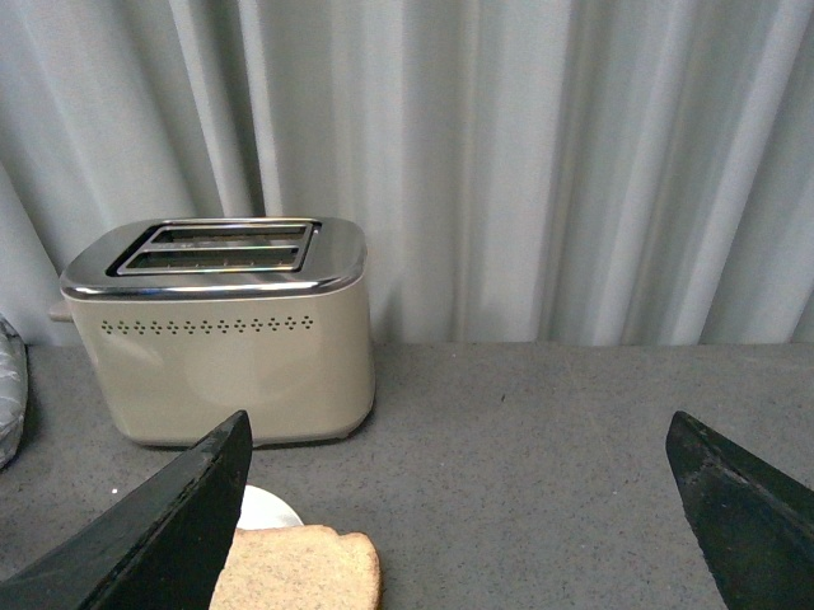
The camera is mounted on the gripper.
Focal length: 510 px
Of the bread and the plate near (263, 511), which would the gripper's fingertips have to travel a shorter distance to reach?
bread
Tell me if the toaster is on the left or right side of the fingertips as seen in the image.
left
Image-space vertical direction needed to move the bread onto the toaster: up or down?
up
